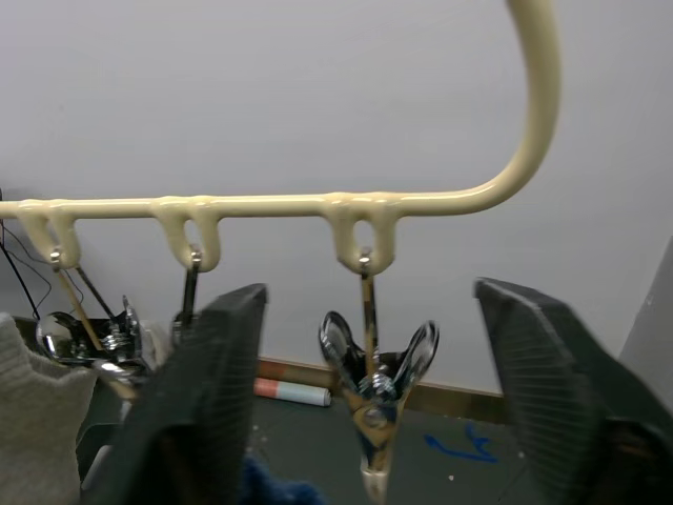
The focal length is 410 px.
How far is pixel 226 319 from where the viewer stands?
0.079 m

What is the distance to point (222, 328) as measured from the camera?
7.7 cm

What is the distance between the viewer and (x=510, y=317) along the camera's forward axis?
0.283 feet

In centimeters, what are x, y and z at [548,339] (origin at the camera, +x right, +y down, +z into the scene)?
(3.8, 1.6, 7.2)

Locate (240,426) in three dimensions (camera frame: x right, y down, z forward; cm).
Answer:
(-1.8, 3.4, 7.8)

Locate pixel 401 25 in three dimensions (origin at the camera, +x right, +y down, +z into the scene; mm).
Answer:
(105, -365, 665)

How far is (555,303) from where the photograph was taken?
0.264 feet

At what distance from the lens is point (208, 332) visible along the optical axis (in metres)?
0.076

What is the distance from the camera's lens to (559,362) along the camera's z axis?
6.9 centimetres

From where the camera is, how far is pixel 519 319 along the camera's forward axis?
82 millimetres

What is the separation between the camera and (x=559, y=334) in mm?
72

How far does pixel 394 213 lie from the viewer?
0.124m
